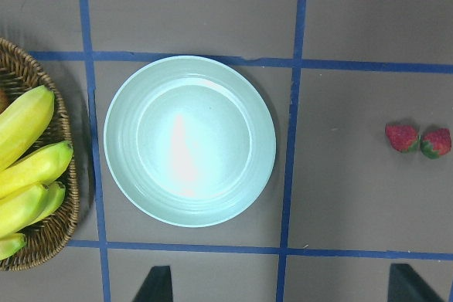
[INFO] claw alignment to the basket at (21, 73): left by 27.8 cm and up by 10.9 cm
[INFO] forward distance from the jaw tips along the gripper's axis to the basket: 26.6 cm
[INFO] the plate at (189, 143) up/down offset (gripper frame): up by 3.0 cm
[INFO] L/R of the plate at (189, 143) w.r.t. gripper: left
